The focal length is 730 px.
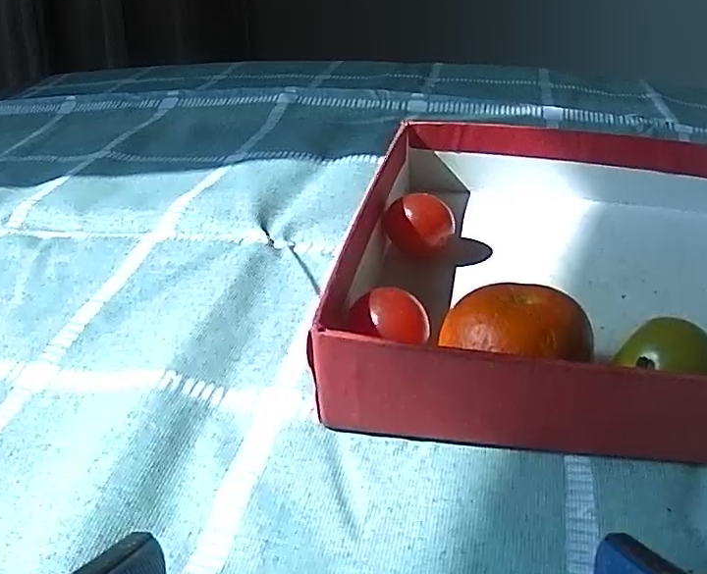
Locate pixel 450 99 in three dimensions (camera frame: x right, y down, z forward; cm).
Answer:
(6.5, -13.0, 49.2)

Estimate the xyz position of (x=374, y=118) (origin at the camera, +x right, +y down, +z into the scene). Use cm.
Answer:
(1.3, -11.2, 47.6)

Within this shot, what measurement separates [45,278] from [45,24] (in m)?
0.805

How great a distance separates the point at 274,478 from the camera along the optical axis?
0.194 metres

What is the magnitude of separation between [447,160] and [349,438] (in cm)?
18.8

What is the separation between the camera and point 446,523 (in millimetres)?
178

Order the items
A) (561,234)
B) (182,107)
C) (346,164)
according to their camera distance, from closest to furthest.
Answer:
1. (561,234)
2. (346,164)
3. (182,107)

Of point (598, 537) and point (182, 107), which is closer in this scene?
point (598, 537)

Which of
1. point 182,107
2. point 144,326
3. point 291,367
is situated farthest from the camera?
point 182,107

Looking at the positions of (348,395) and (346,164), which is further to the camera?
(346,164)

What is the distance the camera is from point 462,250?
1.000 feet

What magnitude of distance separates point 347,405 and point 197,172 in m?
0.229

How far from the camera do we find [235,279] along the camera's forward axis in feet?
0.946

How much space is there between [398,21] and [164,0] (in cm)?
40.1

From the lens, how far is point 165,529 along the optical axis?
17.6 centimetres

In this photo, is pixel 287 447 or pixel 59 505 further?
pixel 287 447

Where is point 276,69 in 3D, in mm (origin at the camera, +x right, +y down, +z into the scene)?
(-68, -193, 626)

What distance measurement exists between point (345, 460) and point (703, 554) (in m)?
0.101

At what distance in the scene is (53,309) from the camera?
276mm

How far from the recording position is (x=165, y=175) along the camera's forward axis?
0.394 m

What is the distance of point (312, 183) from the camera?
37.4 centimetres

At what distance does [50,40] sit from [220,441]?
3.094ft

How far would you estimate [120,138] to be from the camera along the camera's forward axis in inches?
18.17
